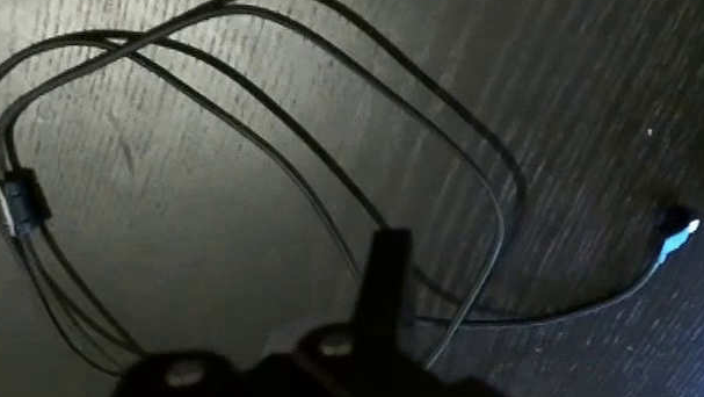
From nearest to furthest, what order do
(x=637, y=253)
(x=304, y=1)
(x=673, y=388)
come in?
1. (x=304, y=1)
2. (x=637, y=253)
3. (x=673, y=388)

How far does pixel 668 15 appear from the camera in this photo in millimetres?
324

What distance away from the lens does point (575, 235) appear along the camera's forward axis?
0.373 metres

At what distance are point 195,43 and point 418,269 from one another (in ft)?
0.453

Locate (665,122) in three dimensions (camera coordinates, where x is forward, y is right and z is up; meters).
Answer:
(0.343, 0.132, 0.032)

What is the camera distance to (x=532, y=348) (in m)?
0.403

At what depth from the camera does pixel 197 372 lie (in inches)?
4.44

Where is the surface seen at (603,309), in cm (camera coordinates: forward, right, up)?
(38.7, 11.8, -5.2)

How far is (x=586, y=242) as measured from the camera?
1.226 feet

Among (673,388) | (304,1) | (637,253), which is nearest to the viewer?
(304,1)

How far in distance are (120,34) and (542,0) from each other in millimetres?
174

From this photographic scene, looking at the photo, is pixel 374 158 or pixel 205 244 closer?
pixel 374 158

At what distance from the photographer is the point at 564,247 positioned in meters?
0.377

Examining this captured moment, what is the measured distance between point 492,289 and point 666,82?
4.90 inches

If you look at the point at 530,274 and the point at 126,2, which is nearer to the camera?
the point at 126,2

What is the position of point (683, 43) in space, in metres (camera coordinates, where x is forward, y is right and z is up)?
(0.327, 0.134, 0.063)

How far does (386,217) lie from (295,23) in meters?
0.095

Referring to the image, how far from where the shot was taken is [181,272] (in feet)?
1.367

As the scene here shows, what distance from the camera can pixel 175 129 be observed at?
384 millimetres

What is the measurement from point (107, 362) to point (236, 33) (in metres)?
0.186

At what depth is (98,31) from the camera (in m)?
0.370

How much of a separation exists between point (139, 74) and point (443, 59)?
0.128m

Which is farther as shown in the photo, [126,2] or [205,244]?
[205,244]
